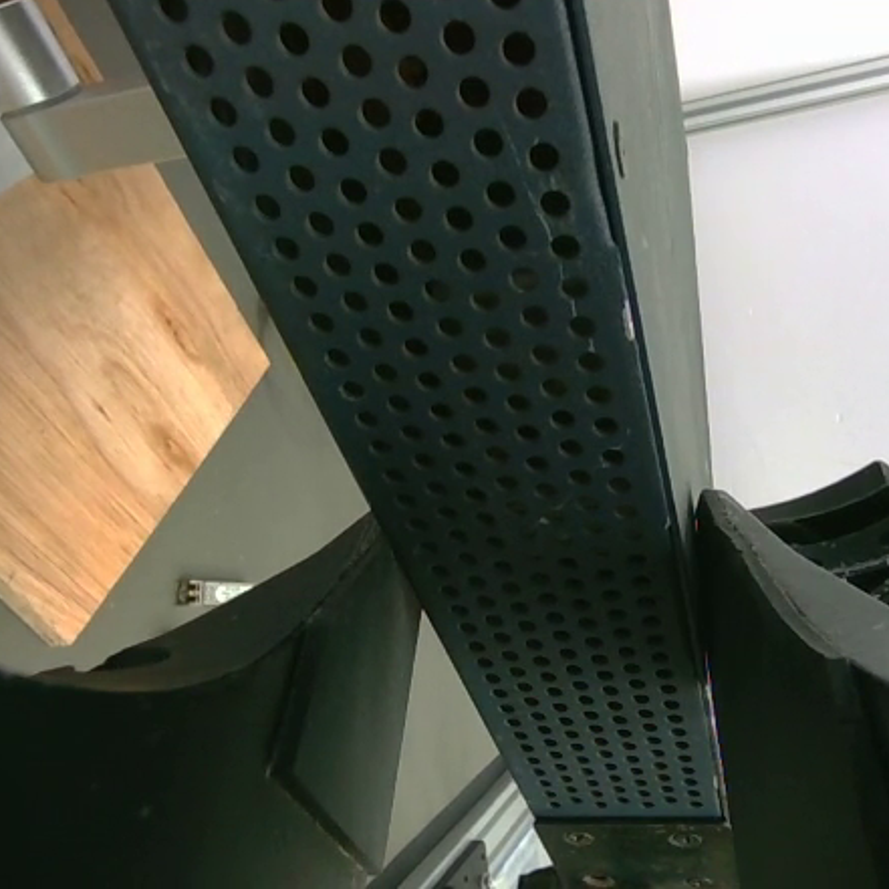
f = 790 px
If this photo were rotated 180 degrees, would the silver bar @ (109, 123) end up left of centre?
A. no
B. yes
A.

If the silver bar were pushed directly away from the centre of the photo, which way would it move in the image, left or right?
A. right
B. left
B.

